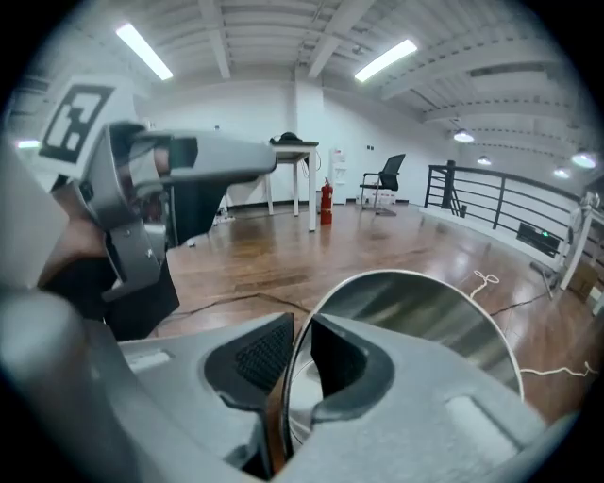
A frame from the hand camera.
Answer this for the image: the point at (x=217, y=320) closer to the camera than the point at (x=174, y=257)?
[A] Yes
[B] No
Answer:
A
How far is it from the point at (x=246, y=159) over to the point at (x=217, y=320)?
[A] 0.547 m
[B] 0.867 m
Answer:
A
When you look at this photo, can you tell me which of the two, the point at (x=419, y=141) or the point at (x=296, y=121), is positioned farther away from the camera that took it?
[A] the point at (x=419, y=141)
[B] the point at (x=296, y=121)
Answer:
A
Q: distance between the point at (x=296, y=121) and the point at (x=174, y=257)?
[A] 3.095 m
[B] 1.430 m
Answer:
A
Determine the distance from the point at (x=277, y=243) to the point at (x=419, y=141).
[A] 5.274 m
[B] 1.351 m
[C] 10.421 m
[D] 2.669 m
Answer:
A
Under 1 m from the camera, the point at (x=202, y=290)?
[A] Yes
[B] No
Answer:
A
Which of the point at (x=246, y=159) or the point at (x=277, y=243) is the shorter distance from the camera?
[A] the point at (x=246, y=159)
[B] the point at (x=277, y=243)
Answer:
A
